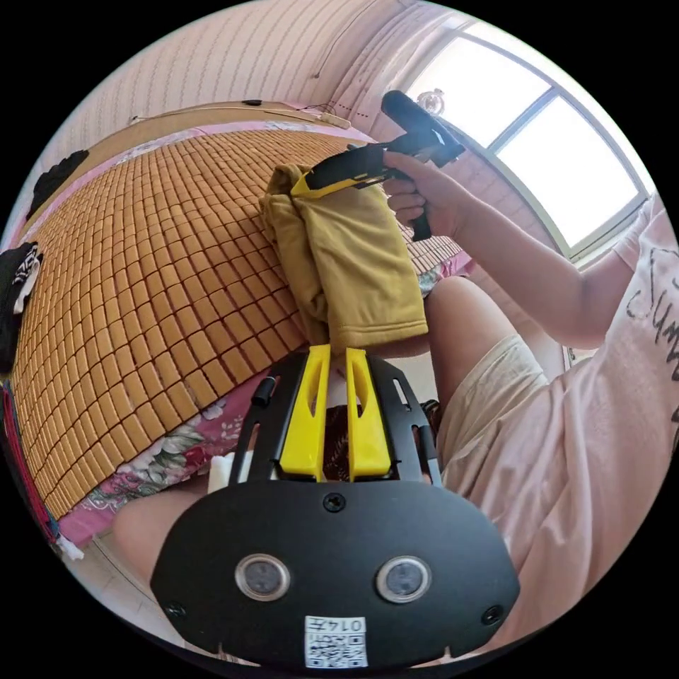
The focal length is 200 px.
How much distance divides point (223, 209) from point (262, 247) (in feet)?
0.390

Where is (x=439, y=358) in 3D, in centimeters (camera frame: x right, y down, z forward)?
(18.2, 2.3, 34.7)

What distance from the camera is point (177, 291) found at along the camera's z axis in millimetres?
182

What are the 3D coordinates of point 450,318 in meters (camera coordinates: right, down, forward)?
(0.208, -0.054, 0.347)

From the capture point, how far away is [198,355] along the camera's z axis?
6.91 inches

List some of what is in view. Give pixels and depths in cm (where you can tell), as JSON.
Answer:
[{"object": "knee", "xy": [460, 311], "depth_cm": 33.7}, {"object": "brown long sleeve", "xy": [353, 262]}, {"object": "bamboo mat", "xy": [141, 233]}, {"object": "window", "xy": [559, 134]}, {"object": "pink shirt", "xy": [601, 438]}]

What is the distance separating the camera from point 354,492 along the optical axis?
0.048 meters

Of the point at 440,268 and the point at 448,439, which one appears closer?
the point at 448,439

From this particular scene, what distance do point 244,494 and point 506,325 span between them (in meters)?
0.408

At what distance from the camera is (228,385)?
7.18 inches

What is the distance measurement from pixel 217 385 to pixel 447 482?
0.284 m

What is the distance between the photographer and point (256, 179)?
0.305m

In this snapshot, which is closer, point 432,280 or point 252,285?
point 252,285

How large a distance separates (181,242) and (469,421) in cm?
46.6

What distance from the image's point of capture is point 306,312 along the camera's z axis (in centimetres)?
22.8

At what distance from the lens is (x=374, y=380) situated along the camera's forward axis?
0.095 m

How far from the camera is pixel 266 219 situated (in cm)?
25.7

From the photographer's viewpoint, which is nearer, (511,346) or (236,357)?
(236,357)
